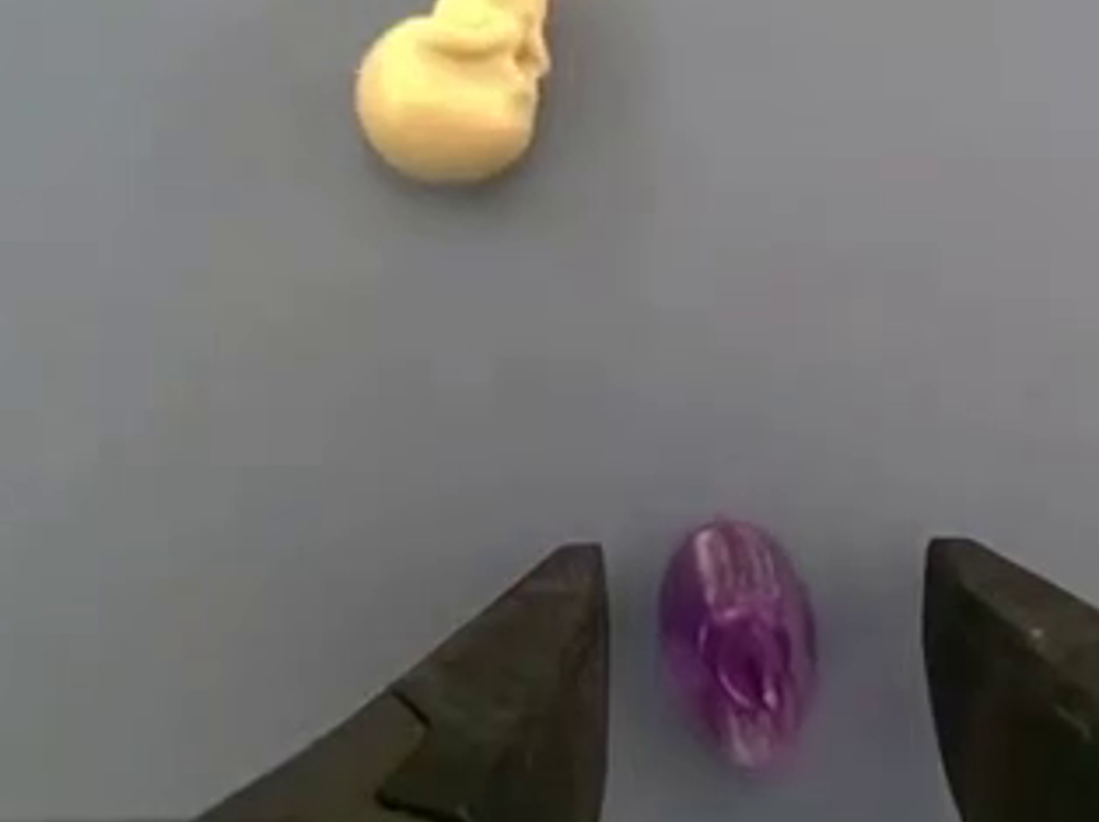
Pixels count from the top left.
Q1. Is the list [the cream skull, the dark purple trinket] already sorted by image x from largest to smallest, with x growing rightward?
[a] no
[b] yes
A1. [a] no

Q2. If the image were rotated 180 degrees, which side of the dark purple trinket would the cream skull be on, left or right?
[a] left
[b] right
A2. [b] right

